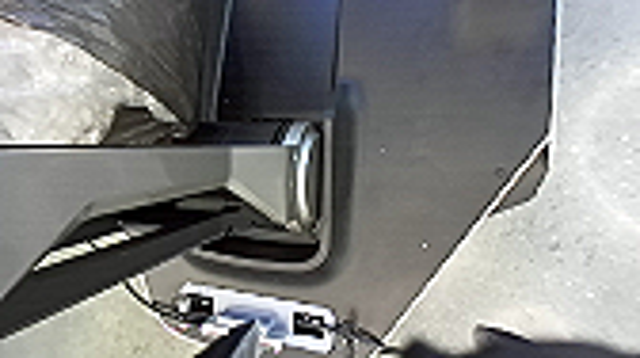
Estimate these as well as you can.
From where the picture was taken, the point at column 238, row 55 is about 46.9 cm away.
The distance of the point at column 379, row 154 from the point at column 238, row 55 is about 24.2 cm.
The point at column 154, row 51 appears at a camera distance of 31.2 cm.
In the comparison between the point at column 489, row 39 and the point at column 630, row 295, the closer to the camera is the point at column 489, row 39.
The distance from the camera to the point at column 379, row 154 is 38.2 cm.
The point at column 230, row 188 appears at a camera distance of 25.7 cm.
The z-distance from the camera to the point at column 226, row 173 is 24.6 cm.
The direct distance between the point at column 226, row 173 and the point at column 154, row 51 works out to 15.5 cm.
